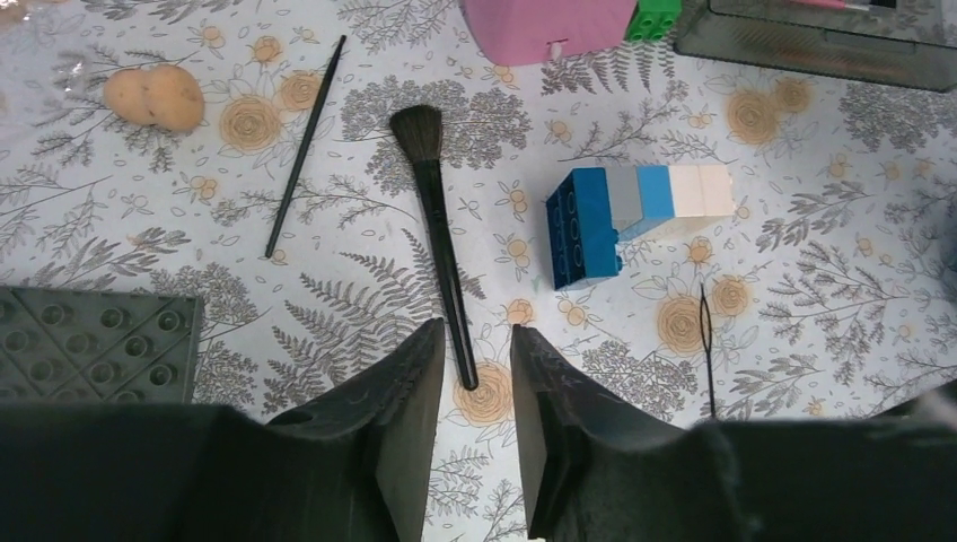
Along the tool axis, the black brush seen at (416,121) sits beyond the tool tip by 7.9 inches.
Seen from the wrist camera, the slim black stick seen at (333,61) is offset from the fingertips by 3.9 inches to the left.
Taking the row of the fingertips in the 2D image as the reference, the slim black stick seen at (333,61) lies above it.
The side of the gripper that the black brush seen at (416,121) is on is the left.
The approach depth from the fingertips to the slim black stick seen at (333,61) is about 9.7 inches.
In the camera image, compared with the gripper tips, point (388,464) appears lower.
